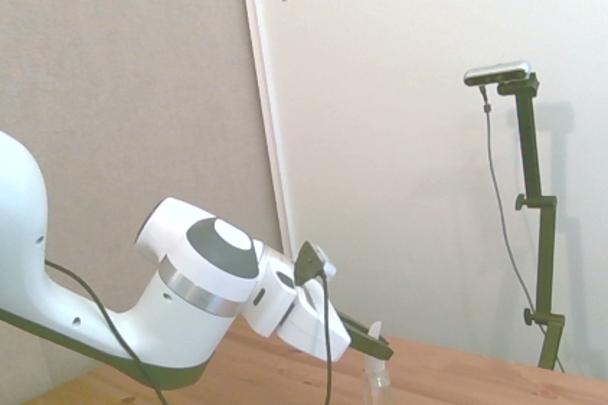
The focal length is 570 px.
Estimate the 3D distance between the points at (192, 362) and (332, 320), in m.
0.171
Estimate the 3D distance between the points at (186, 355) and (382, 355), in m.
0.281
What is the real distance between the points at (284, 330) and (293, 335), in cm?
1.1
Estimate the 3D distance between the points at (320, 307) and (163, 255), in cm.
20.3
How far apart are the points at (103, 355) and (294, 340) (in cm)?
19.8
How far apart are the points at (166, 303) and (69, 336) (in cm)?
9.1
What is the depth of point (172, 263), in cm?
56.4
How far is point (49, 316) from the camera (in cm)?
50.1
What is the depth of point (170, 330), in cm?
56.0
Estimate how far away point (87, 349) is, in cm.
53.4
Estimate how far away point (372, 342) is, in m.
0.733
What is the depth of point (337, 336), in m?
0.631
